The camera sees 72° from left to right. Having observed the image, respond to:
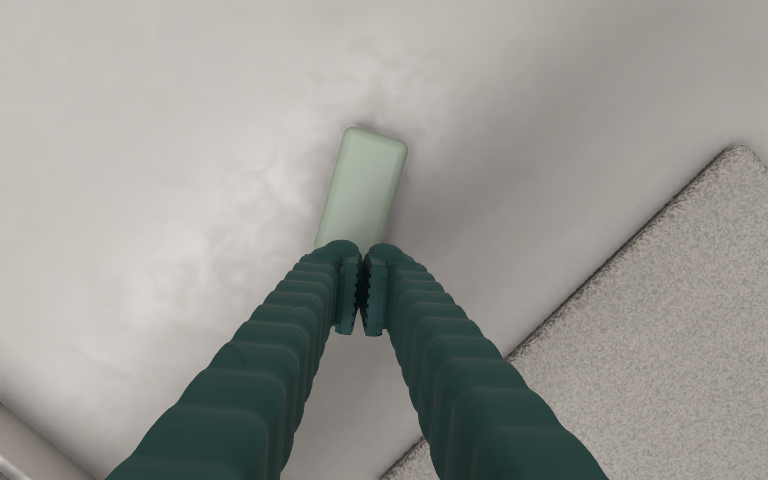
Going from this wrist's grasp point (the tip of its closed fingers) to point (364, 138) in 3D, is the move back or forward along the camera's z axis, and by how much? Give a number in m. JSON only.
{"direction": "forward", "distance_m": 0.080}

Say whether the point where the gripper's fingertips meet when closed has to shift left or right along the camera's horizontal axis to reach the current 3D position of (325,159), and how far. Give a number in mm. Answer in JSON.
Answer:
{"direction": "left", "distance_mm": 32}

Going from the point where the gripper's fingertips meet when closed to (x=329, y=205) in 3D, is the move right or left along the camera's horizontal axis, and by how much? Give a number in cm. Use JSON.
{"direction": "left", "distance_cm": 2.7}

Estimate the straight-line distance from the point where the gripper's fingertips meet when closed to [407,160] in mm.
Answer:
142

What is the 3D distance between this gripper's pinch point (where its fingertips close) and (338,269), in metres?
0.03

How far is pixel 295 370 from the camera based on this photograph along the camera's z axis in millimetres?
143

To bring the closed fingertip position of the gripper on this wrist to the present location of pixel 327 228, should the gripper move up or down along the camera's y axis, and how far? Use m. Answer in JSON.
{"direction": "up", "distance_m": 0.034}

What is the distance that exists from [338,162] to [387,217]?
0.05 metres

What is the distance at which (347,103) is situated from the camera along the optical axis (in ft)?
1.31

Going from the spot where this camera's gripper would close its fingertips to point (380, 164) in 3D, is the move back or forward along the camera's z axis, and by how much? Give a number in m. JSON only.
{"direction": "forward", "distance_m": 0.083}

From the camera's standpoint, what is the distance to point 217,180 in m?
0.41

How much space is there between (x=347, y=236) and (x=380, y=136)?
0.254 feet

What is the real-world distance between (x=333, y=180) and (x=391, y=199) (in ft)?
0.15

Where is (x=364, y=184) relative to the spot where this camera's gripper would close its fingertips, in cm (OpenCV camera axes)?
(-0.1, -6.7, 8.5)

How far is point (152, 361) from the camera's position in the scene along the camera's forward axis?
424 millimetres

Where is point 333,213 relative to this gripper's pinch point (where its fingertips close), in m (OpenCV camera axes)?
(-0.024, -0.045, 0.087)

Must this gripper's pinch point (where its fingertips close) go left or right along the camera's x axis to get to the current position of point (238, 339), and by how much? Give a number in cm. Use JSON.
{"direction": "left", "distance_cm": 2.9}

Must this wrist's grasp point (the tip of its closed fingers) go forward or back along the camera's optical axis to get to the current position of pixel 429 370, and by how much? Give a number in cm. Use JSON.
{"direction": "back", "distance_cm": 14.0}

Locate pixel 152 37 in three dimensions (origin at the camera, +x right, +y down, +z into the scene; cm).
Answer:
(-17.0, -14.9, 38.7)

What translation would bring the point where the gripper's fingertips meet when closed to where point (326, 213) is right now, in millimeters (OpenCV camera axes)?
(-29, -45, 88)
